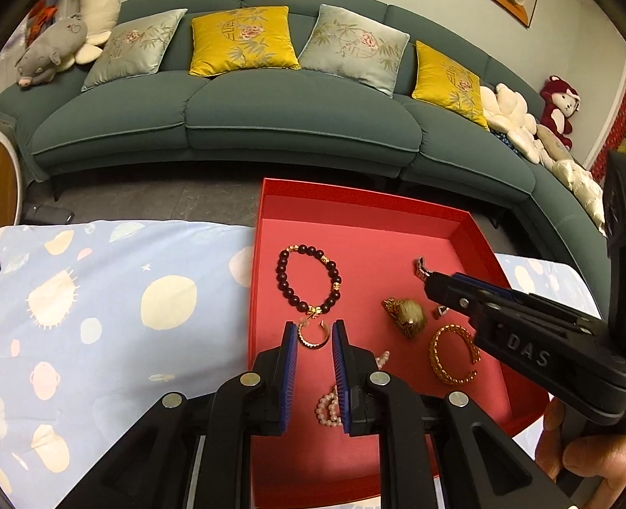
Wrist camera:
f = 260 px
How far into the scene is the surface at x=366, y=261, counting from the camera? 24.6 cm
checking depth order, the surface at x=276, y=236 or the surface at x=230, y=356 nearer the camera? The surface at x=230, y=356
How much more remote from the camera is the surface at x=286, y=308 than the surface at x=453, y=288? 6.5 cm
